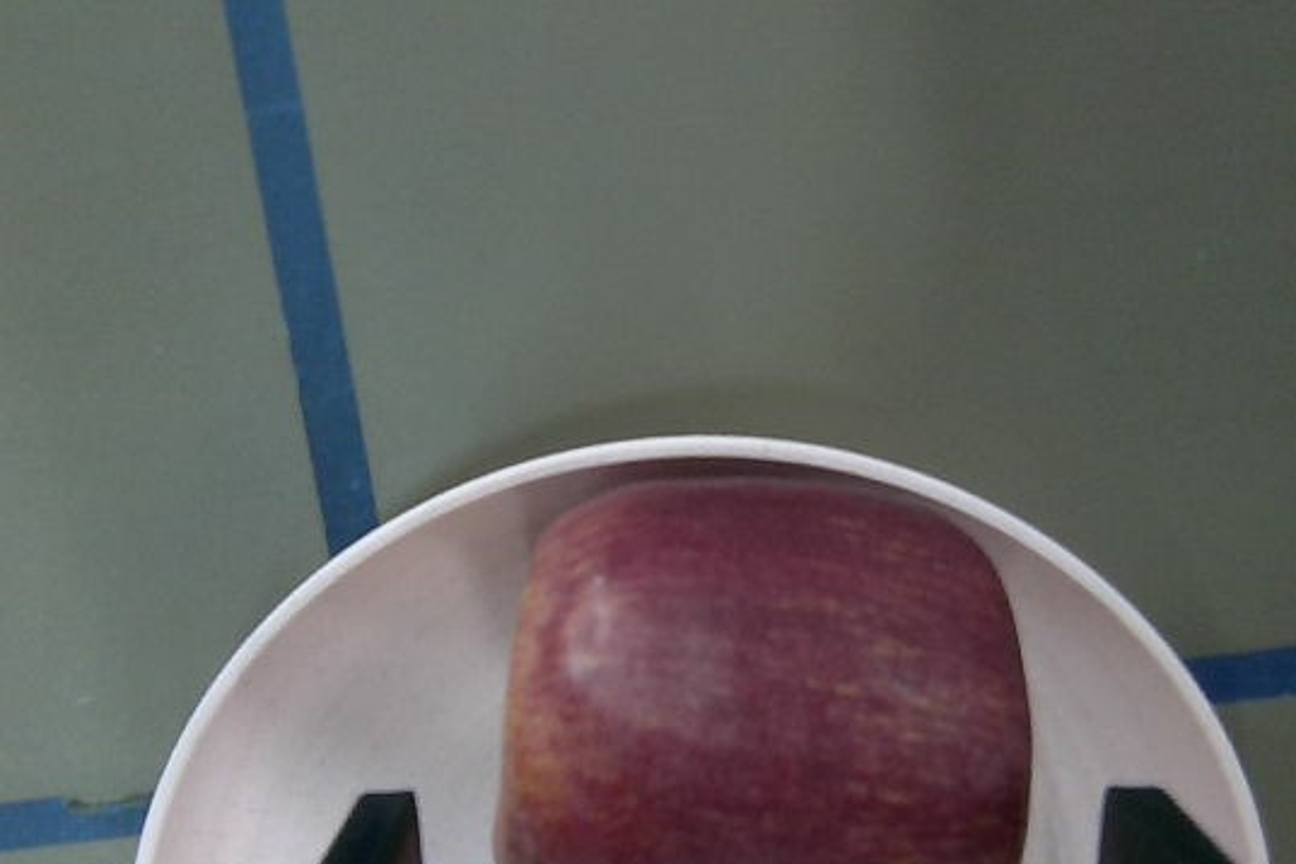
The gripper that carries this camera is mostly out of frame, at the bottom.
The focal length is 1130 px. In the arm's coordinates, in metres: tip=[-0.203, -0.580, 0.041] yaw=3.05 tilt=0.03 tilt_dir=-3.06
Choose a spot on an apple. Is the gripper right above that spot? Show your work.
Apple: pixel (766, 759)
Going straight down, the gripper lands at: (757, 822)
Error right in the image ≈ 0.000 m
Error up in the image ≈ 0.020 m
Image right, in the arm's axes = (cos(yaw), sin(yaw)) = (cos(3.05), sin(3.05)) = (-0.996, 0.091)
Image up, in the arm's axes = (-sin(yaw), cos(yaw)) = (-0.091, -0.996)
Move = error right × image right + error up × image up = 0.000 × (-0.996, 0.091) + 0.020 × (-0.091, -0.996) = (-0.002, -0.020) m
Target = tip + move = (-0.203, -0.580) + (-0.002, -0.020) = (-0.205, -0.600) m
Distance to move = √((-0.002)² + (-0.020)²) = 0.02010 m
Lined up (within 0.02 m)? 0.02010 ≥ 0.02, so no
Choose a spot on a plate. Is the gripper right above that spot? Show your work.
Plate: pixel (370, 686)
Going straight down, the gripper lands at: (757, 822)
Error right in the image ≈ -0.064 m
Error up in the image ≈ 0.008 m
Image right, in the arm's axes = (cos(yaw), sin(yaw)) = (cos(3.05), sin(3.05)) = (-0.996, 0.091)
Image up, in the arm's axes = (-sin(yaw), cos(yaw)) = (-0.091, -0.996)
Move = error right × image right + error up × image up = -0.064 × (-0.996, 0.091) + 0.008 × (-0.091, -0.996) = (0.063, -0.014) m
Target = tip + move = (-0.203, -0.580) + (0.063, -0.014) = (-0.140, -0.594) m
Distance to move = √(0.063² + (-0.014)²) = 0.065 m
Lined up (within 0.02 m)? 0.065 ≥ 0.02, so no
